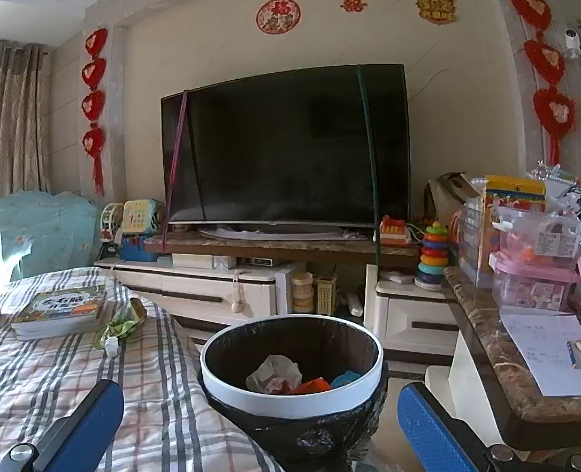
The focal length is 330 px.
distance from the bin at [363, 379] to the surface at [393, 198]: 111 centimetres
the surface at [212, 53] / the surface at [194, 357] distance: 179 centimetres
lens-to-bin at [363, 379] distance: 28 centimetres
depth at the surface at [48, 323]: 40 centimetres
the surface at [393, 198] camera distance: 129 centimetres
